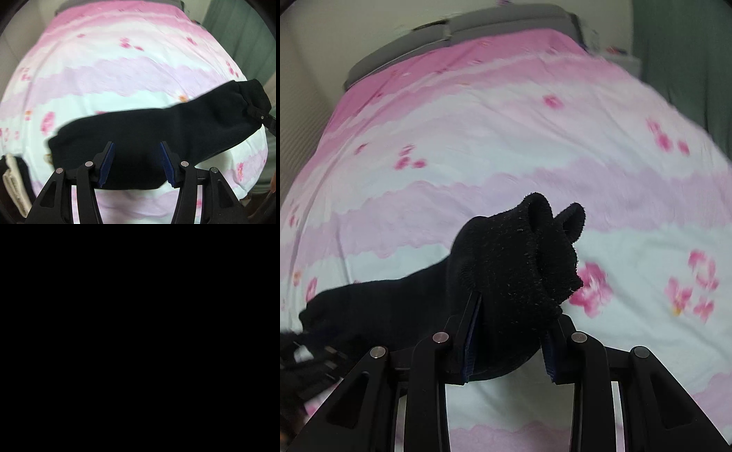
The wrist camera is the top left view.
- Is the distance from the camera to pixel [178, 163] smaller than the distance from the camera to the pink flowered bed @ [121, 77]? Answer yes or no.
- Yes
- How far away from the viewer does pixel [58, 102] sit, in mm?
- 258 mm
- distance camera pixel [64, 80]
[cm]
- 28.3 cm
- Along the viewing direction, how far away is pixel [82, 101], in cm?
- 26.4 cm
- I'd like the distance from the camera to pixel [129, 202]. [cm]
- 20.2 cm
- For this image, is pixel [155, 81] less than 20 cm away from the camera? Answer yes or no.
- No
